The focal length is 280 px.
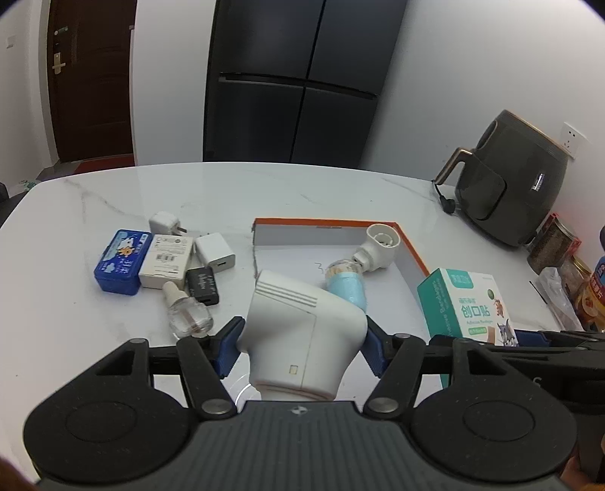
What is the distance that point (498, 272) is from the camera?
0.51 metres

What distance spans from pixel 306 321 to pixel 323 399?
0.117ft

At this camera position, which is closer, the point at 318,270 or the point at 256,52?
the point at 318,270

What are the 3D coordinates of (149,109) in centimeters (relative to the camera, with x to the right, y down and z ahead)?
(-68.8, -67.5, 100.8)

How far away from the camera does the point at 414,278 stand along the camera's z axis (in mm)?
405

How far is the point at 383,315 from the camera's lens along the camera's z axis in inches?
14.45

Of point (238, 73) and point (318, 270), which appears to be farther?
point (238, 73)

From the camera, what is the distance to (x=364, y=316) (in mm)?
126

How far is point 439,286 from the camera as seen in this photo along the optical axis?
7.16 inches

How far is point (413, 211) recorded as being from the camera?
1.952 feet

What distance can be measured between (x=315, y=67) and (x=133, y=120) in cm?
88.3

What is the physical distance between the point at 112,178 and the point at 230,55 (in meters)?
0.88

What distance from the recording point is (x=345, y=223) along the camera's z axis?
42.8cm

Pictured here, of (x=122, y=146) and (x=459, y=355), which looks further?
(x=122, y=146)

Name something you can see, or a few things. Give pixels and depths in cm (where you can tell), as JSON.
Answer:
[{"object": "dark air fryer", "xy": [511, 193], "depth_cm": 50.1}, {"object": "orange-rimmed box lid", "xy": [410, 247], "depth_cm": 41.4}, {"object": "white lamp socket", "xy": [380, 246], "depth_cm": 38.7}, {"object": "light-blue bottle", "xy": [346, 285], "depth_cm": 33.9}, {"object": "clear dropper bottle", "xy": [187, 312]}, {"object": "blue tin", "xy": [121, 261], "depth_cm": 30.5}]

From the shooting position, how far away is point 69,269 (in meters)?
0.31

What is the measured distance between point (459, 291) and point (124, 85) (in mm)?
2297

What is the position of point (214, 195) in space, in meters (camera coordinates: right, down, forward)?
(-0.162, -0.116, 0.495)
